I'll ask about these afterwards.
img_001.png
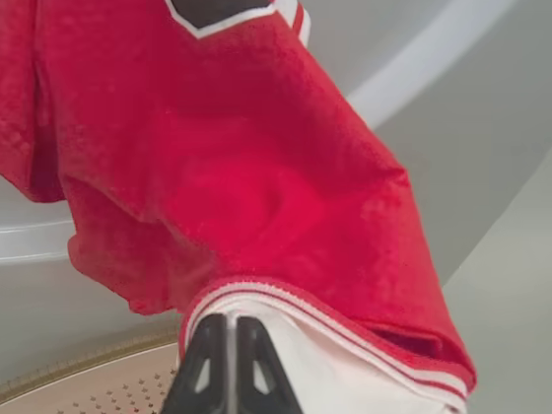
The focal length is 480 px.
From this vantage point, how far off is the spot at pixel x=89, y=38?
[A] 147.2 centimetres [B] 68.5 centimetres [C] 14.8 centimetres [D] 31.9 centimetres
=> C
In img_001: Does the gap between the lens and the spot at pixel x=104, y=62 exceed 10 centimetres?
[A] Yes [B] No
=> A
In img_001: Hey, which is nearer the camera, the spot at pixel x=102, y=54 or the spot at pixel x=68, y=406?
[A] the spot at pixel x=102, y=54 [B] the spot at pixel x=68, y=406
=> A
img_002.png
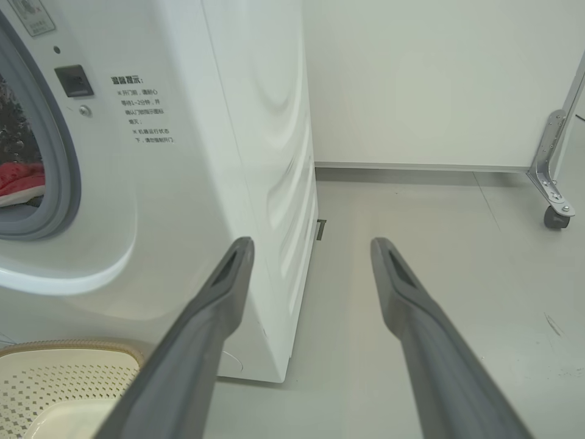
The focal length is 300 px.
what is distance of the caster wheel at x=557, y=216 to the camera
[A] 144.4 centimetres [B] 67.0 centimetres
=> B
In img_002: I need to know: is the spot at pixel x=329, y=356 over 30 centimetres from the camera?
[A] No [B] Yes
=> B
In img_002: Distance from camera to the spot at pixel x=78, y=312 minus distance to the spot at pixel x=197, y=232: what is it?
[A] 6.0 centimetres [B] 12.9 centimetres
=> B
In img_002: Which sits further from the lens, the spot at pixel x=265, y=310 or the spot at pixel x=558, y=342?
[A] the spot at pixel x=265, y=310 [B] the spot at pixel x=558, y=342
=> B
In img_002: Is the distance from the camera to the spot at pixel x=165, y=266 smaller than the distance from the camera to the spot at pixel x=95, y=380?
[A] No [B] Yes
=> B
